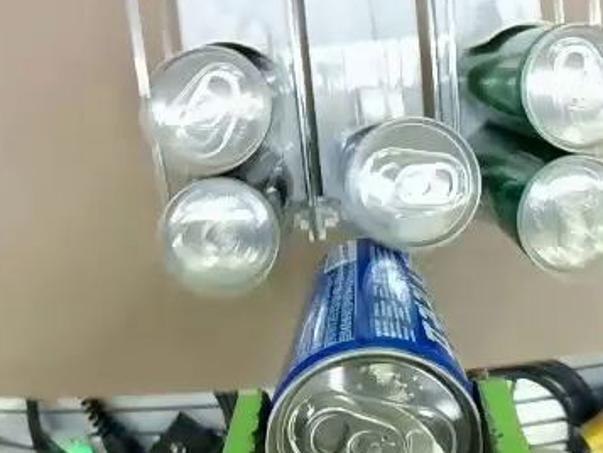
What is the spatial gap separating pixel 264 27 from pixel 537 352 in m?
0.283

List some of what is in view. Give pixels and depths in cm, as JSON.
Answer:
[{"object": "blue can", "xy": [374, 435], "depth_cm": 12.7}]

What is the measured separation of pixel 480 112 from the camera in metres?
0.343

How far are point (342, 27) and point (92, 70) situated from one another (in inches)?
6.16

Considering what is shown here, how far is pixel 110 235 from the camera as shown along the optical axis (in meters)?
0.392

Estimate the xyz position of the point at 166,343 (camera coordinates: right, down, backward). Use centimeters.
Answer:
(-9.4, 8.1, -41.2)

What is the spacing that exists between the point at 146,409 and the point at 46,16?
1.317ft

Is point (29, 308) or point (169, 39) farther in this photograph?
point (29, 308)

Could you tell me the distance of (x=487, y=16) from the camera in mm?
336

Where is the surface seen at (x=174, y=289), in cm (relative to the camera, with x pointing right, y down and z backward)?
(-8.5, 4.2, -40.1)

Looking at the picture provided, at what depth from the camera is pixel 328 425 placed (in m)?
0.129

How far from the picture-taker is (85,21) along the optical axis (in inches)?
13.91

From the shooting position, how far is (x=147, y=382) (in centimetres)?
42.1

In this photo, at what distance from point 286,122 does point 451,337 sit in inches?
7.11

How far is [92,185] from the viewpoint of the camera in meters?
0.383

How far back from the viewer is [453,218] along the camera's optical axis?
0.226 metres

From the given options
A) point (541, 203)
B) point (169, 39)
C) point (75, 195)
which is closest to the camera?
point (541, 203)

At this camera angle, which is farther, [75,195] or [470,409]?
[75,195]
